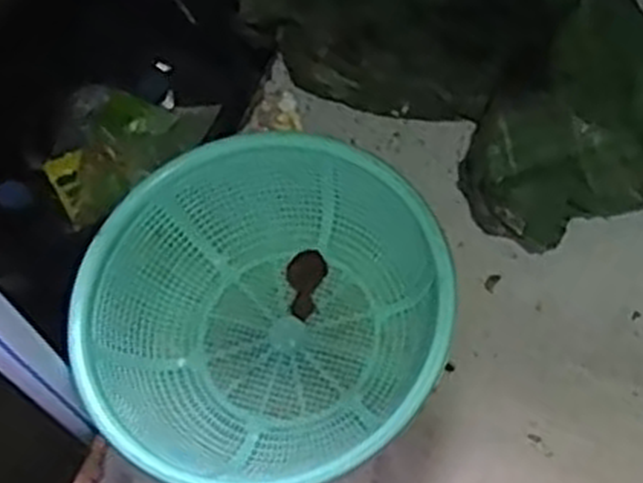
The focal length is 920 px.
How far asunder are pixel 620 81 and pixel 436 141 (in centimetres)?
12.6

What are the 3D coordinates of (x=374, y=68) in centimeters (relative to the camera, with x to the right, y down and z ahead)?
(3.6, -11.2, 59.6)

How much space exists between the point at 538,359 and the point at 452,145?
0.149 m

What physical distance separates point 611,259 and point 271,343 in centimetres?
20.9

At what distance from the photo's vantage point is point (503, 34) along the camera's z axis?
60.4 centimetres

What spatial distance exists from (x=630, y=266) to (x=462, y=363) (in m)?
0.118

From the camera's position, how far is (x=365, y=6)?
2.062ft

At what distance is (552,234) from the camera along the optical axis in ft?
1.819

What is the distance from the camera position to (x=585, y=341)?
20.73 inches

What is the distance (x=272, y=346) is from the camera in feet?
1.798

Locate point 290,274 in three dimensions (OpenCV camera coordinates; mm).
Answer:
(-16, 19, 555)

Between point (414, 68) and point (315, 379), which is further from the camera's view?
point (414, 68)

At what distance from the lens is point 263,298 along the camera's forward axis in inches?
21.99

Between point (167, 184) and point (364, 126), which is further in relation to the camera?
point (364, 126)

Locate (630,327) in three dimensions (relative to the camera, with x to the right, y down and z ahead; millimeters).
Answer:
(183, 52, 525)

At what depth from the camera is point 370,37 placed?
2.014ft

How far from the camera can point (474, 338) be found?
53.9 cm

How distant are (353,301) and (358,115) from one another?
0.132 metres

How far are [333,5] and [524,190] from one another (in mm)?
194

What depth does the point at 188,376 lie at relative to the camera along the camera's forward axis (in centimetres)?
54.6
